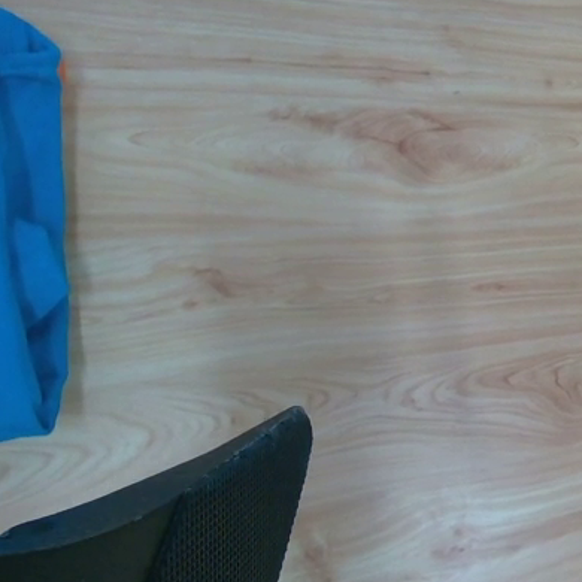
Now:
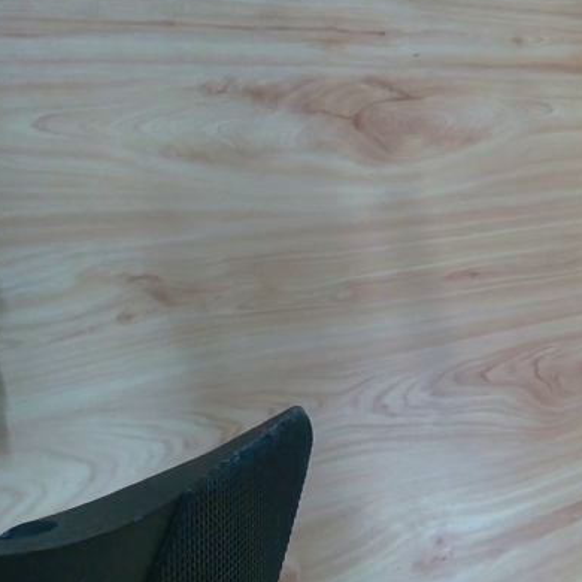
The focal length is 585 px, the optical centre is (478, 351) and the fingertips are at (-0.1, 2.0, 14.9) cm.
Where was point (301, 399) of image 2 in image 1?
[336, 388]
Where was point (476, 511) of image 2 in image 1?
[495, 506]
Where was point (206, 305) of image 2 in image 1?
[259, 298]
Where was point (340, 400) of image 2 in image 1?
[373, 392]
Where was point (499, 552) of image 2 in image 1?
[515, 549]
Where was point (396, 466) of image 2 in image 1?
[420, 457]
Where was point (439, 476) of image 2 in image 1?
[460, 470]
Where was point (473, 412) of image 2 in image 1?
[495, 413]
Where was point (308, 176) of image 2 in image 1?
[355, 192]
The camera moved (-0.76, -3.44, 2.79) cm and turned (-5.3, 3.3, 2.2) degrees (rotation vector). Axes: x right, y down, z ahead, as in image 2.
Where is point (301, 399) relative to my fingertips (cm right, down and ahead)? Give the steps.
In image 1: (336, 388)
Lens distortion: small
Corrected for the turn = (336, 388) rotated by (5.3, -3.3, -2.2) degrees = (301, 340)
Disparity in y = 340 - 399 = -59 px
Pixels from centre = 340 - 351 = -11 px
Depth = (focal length * move down - pixels from centre * move ahead) / disparity = (585 * (-3.44) - (-11) * 2.79) / (-59) = (-2012.4 - (-30.69)) / (-59) = -1981.71 / (-59) = 33.6 cm
Right of the camera = (x - centre x) * depth / focal length = (301 - 478) * 33.6 / 585 = -10.2 cm
Down from the camera = (y - centre y) * depth / focal length = (399 - 351) * 33.6 / 585 = 2.8 cm
From the fingertips = (right, down, depth) - fingertips = (-10.2, 2.8, 33.6) - (-0.1, 2.0, 14.9) = (-10.1, 0.8, 18.7) cm
Between the fingers? no
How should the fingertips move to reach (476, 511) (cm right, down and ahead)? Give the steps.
In image 1: (495, 506)
Lens distortion: small
Corrected for the turn = (495, 506) rotated by (5.3, -3.3, -2.2) degrees = (466, 449)
Disparity in y = 449 - 511 = -62 px
Pixels from centre = 449 - 351 = 98 px
Depth = (focal length * move down - pixels from centre * move ahead) / disparity = (585 * (-3.44) - 98 * 2.79) / (-62) = (-2012.4 - 273.42) / (-62) = -2285.82 / (-62) = 36.9 cm
Right of the camera = (x - centre x) * depth / focal length = (476 - 478) * 36.9 / 585 = -0.1 cm
Down from the camera = (y - centre y) * depth / focal length = (511 - 351) * 36.9 / 585 = 10.1 cm
From the fingertips = (right, down, depth) - fingertips = (-0.1, 10.1, 36.9) - (-0.1, 2.0, 14.9) = (0.0, 8.1, 22.0) cm
Between the fingers? no
